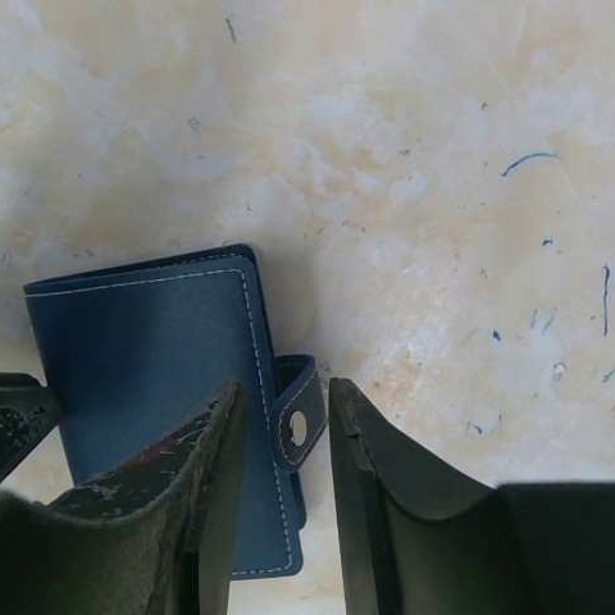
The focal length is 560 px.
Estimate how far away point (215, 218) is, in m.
0.18
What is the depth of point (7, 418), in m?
0.16
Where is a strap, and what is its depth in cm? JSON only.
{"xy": [297, 404], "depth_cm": 16.8}
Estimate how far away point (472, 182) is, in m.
0.18
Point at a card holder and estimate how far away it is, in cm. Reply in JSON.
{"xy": [150, 329], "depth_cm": 16.4}
